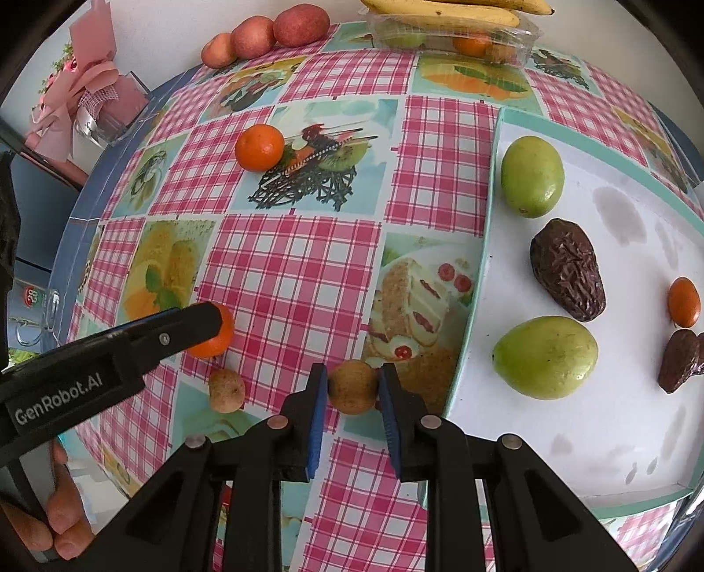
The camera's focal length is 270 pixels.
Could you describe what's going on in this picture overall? A black gripper is reaching over a table covered with a pink-and-white checked cloth printed with food pictures, and a small round brown fruit sits between its jaws. More fruit is scattered on the cloth and in a white tray with a pale green rim. Another black arm labelled GenRobot.AI comes in from the left, with some fingers visible below it.
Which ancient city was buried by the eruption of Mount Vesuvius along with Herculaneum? Pompeii was buried along with Herculaneum in AD 79.
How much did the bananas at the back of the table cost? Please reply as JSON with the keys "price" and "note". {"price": null, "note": "The photo doesn't show what the bananas cost, so I can't tell."}
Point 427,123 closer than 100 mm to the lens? nope
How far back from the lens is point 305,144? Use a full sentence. Point 305,144 lies at roughly 182 mm from the camera.
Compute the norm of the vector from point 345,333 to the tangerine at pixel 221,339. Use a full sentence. As the crow flies, point 345,333 to the tangerine at pixel 221,339 is 69 mm.
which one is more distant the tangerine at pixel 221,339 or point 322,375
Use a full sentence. In terms of distance to the camera, between the tangerine at pixel 221,339 and point 322,375 the larger belongs to the tangerine at pixel 221,339.
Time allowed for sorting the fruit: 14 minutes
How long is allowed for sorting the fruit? The time allowed for sorting the fruit is 14 minutes.
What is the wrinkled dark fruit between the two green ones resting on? The white tray
